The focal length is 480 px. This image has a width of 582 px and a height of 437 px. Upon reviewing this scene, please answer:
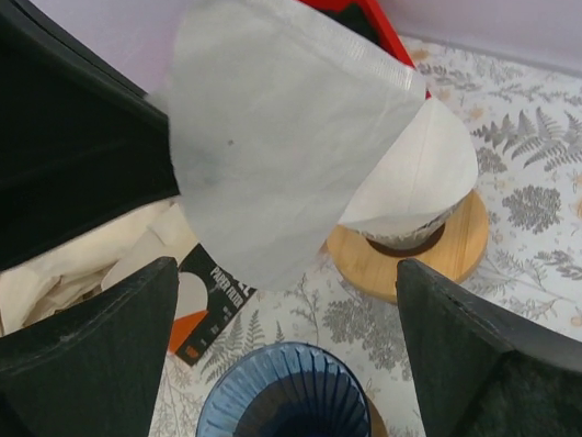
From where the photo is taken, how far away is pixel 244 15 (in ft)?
0.412

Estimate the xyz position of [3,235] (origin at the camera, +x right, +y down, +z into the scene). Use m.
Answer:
(-0.074, 0.004, 0.120)

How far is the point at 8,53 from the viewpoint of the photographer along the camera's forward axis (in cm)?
10.1

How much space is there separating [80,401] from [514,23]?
0.703m

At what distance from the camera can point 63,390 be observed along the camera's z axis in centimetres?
7.6

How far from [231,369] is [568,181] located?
422mm

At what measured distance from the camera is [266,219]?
0.177 metres

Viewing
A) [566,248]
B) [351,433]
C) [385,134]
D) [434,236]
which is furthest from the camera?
[566,248]

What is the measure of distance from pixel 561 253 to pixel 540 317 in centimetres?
7.4

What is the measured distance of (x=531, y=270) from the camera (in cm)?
45.8

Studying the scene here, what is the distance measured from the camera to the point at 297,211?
18.2 centimetres

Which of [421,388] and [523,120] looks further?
[523,120]

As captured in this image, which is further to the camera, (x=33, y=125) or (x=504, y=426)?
(x=33, y=125)

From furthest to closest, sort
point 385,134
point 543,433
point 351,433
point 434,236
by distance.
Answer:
point 434,236, point 351,433, point 385,134, point 543,433

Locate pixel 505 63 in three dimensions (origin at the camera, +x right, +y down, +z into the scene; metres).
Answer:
(0.293, -0.212, 0.642)

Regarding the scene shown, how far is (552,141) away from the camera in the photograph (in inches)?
21.35

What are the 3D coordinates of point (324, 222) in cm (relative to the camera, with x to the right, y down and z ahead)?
(1.4, 0.1, 19.2)

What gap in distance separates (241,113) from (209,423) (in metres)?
0.190

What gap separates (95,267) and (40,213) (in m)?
0.426

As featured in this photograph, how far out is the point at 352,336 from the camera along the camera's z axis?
0.472 meters

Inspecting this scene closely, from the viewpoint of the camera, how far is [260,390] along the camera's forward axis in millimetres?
287

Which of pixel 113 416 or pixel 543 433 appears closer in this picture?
pixel 543 433

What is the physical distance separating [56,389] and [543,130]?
60.0 cm
